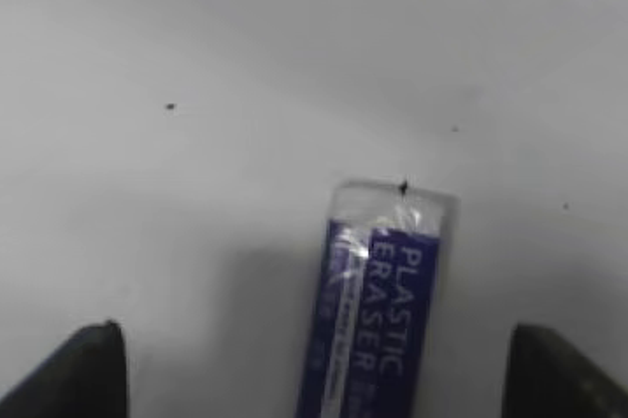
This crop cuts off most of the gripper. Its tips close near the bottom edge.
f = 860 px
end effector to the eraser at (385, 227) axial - 4 centimeters
